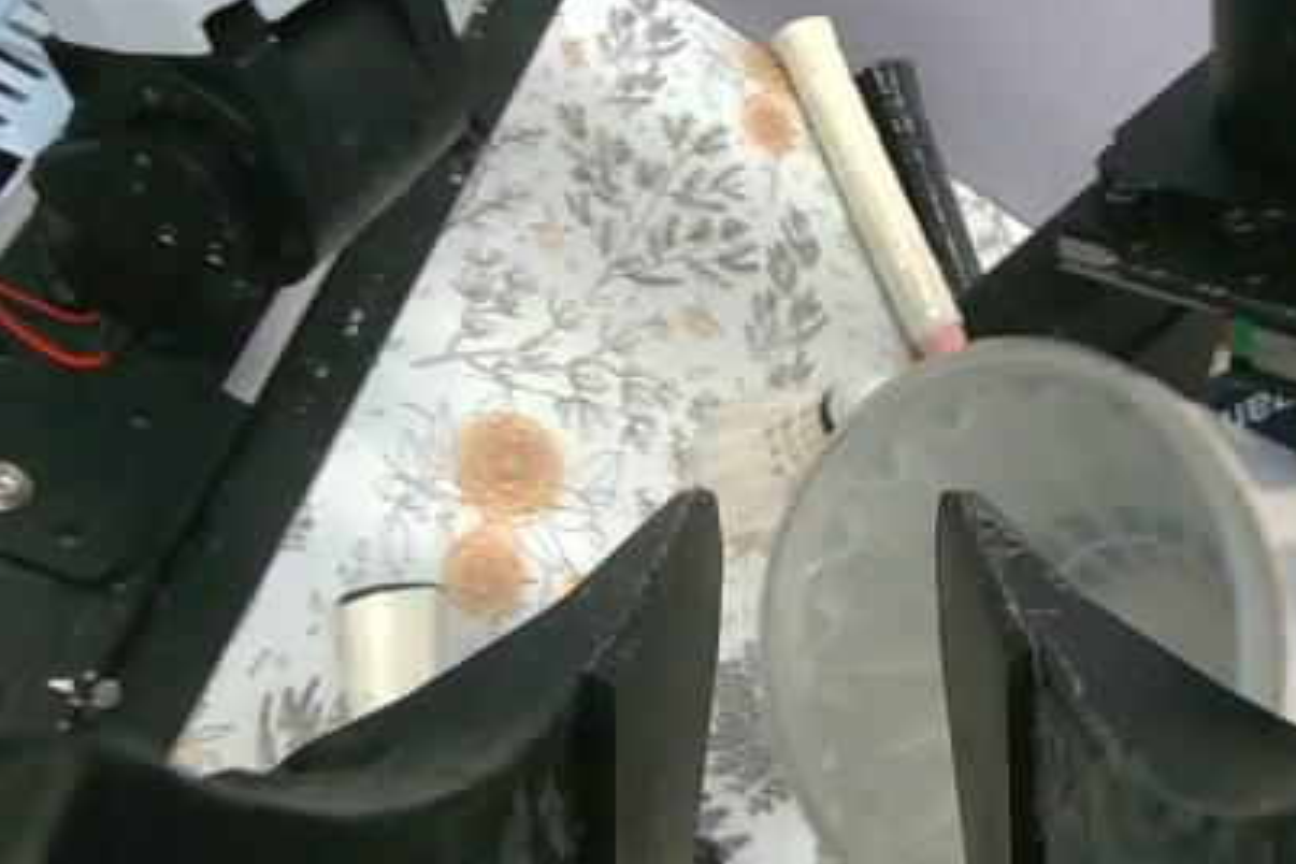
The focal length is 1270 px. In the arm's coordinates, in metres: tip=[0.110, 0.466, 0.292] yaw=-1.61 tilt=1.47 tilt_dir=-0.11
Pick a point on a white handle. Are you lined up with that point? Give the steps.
White handle: at (904, 262)
Going straight down, the gripper lands at: (760, 567)
Offset right in the image: about 0.207 m
Offset up in the image: about 0.281 m
Image right, in the arm's axes = (cos(yaw), sin(yaw)) = (cos(-1.61), sin(-1.61)) = (-0.039, -0.999)
Image up, in the arm's axes = (-sin(yaw), cos(yaw)) = (0.999, -0.039)
Move = offset right * image right + offset up * image up = 0.207 * (-0.039, -0.999) + 0.281 * (0.999, -0.039) = (0.273, -0.218) m
New position = tip + move = (0.110, 0.466) + (0.273, -0.218) = (0.383, 0.248) m
Distance to move = sqrt(0.273^2 + (-0.218)^2) = 0.349 m
Lined up (within 0.02 m)? 0.349 >= 0.02, so no
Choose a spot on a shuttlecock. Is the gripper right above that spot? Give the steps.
Shuttlecock: at (762, 440)
Going straight down, the gripper lands at: (760, 567)
Offset right in the image: about 0.132 m
Offset up in the image: about 0.164 m
Image right, in the arm's axes = (cos(yaw), sin(yaw)) = (cos(-1.61), sin(-1.61)) = (-0.039, -0.999)
Image up, in the arm's axes = (-sin(yaw), cos(yaw)) = (0.999, -0.039)
Move = offset right * image right + offset up * image up = 0.132 * (-0.039, -0.999) + 0.164 * (0.999, -0.039) = (0.159, -0.138) m
New position = tip + move = (0.110, 0.466) + (0.159, -0.138) = (0.269, 0.328) m
Distance to move = sqrt(0.159^2 + (-0.138)^2) = 0.211 m
Lined up (within 0.02 m)? 0.211 >= 0.02, so no
